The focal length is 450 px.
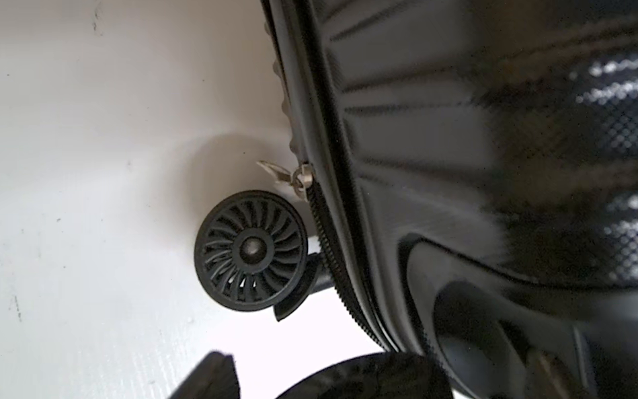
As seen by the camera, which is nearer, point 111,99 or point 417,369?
point 417,369

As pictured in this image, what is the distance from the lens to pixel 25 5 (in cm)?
21.9

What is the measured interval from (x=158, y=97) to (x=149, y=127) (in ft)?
0.049

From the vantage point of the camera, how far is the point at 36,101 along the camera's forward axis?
22.7 centimetres

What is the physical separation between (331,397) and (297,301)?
0.450 ft

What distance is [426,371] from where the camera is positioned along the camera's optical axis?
0.109m

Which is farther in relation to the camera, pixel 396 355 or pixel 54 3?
pixel 54 3

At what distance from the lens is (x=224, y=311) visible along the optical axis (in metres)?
0.267

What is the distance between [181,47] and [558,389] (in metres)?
0.221

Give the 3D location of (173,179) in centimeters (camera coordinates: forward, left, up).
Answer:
(24.8, 7.3, 1.2)

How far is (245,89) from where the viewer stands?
0.819ft

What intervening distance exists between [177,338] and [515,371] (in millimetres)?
198

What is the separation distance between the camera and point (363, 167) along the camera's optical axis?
15.1cm

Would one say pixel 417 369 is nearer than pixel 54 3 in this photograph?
Yes

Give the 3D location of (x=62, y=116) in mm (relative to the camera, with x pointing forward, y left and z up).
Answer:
(231, 120, 39)

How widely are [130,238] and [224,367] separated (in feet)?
0.550

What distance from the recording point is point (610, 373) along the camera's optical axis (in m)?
0.085

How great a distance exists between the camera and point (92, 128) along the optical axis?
0.770ft

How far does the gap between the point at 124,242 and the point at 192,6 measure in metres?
0.117

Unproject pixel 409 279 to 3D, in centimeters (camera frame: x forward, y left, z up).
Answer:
(14.4, -2.9, -2.2)

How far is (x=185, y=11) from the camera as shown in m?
0.236
